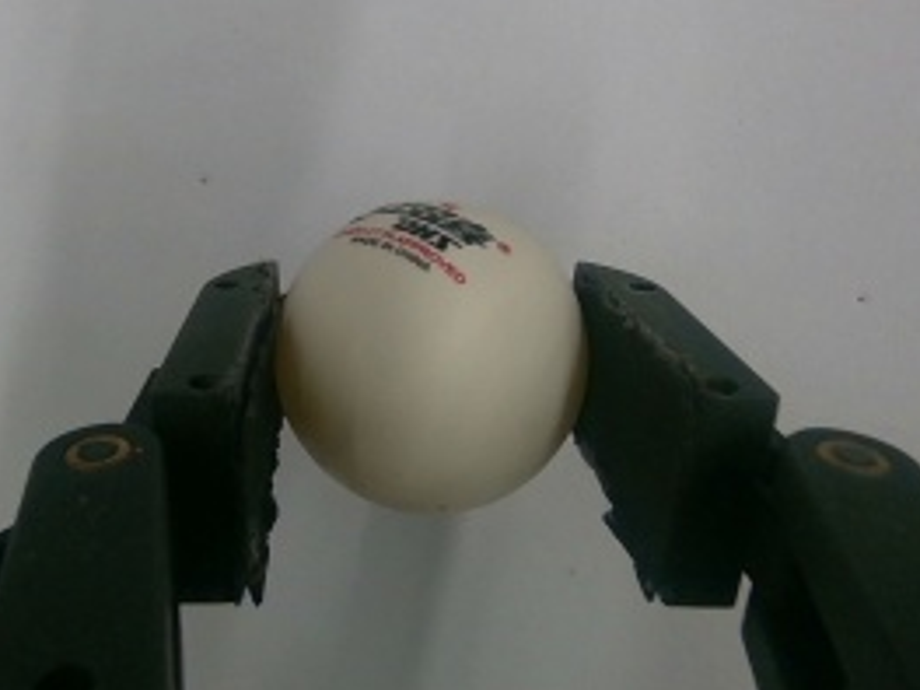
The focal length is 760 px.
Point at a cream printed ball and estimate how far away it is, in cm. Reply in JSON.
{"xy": [432, 359], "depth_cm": 7.0}
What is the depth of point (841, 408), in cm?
13.9
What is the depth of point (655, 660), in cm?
14.5
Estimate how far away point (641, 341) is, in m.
0.078
